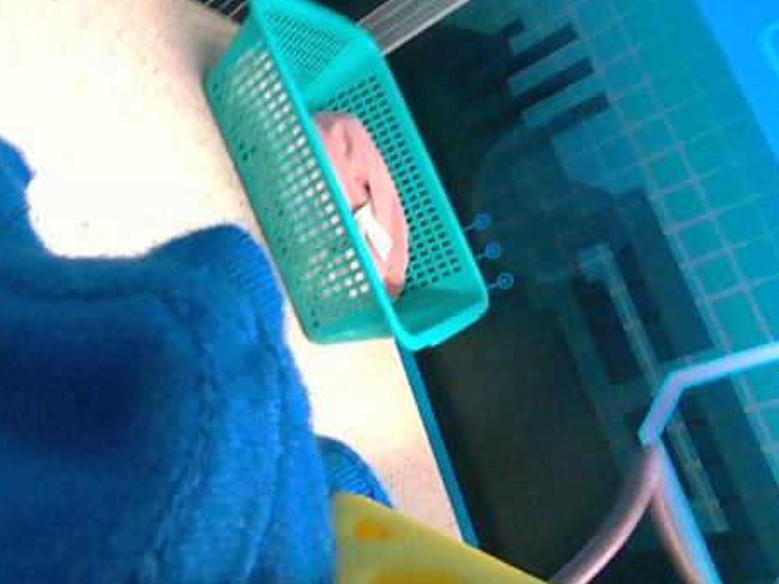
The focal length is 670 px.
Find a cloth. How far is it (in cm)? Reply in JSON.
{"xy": [355, 160], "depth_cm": 68.2}
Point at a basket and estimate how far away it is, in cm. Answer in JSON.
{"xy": [291, 182], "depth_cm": 59.1}
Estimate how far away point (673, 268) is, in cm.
65.2
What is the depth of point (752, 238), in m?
0.615
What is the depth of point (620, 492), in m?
0.671
